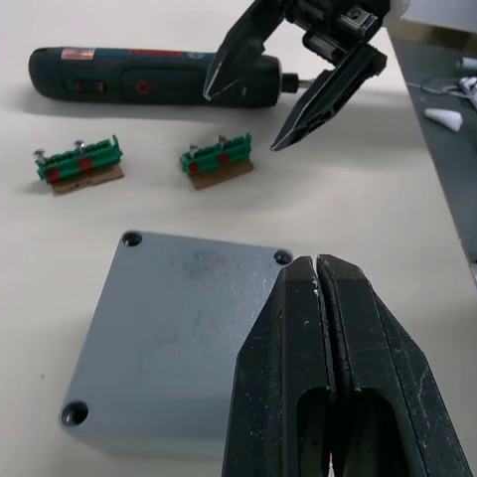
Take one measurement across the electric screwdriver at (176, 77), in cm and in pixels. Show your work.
Real size ≈ 18.2 cm
Edges: (28, 73), (298, 81)
Size in the image = √((298 - 28)² + (81 - 73)²) = 270 px
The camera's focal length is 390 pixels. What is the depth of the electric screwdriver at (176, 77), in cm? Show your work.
Depth = focal length · real size / size in the image = 390 · 18.2 / 270 = 26.3 cm
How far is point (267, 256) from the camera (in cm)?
15.9
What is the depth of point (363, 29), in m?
0.216
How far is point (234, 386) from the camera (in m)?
0.060
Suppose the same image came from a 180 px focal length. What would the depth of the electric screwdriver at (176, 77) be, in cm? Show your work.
Depth = focal length · real size / size in the image = 180 · 18.2 / 270 = 12.1 cm
